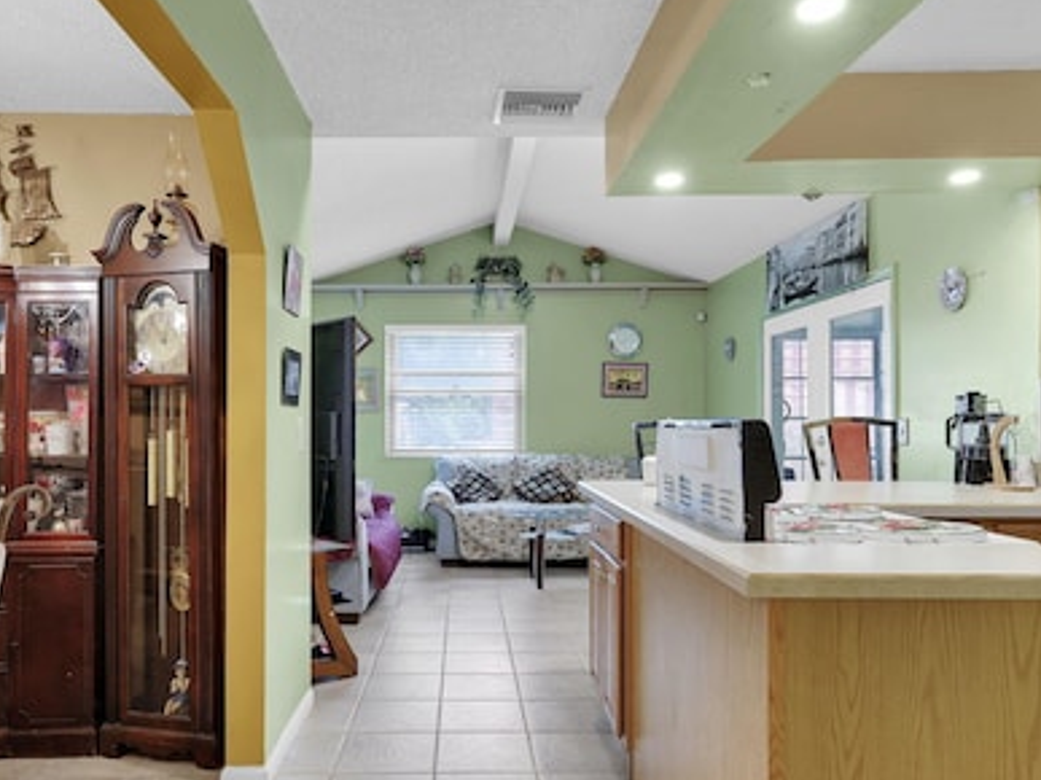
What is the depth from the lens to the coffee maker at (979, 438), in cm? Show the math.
Opposite edges: (978, 390), (978, 485)
True size across the view ≈ 39.3 cm
Size in the image = 485 - 390 = 95 px
Focal length ≈ 810 px
Depth = focal length × true size / size in the image = 810 × 39.3 / 95 = 335.1 cm
